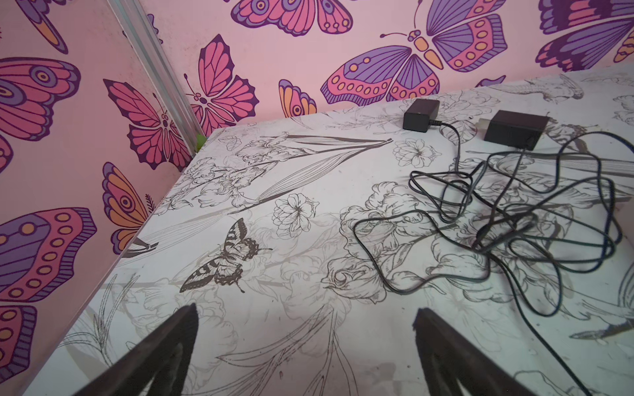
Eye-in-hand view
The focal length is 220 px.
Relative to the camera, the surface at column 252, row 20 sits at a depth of 37.7 cm.
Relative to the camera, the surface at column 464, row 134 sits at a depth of 30.3 cm.
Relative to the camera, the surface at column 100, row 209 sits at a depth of 31.3 cm.
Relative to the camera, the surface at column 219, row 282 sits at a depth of 21.1 cm.
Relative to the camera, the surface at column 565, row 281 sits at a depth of 15.8 cm.
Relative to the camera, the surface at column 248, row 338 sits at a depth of 17.1 cm.
